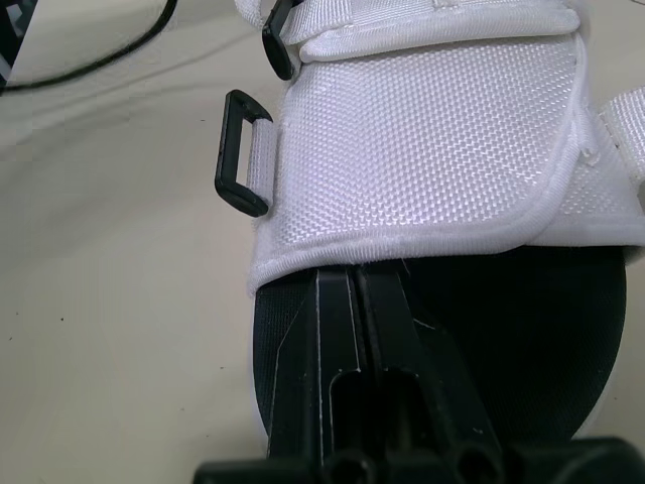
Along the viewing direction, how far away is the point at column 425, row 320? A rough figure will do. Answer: 0.07 m
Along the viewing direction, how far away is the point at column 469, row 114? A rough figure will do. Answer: 0.09 m
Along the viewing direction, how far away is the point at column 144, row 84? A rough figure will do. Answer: 0.20 m
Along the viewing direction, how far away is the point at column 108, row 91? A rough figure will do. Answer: 0.20 m
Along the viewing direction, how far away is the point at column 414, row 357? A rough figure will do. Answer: 0.06 m
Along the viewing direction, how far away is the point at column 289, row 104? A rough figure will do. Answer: 0.11 m
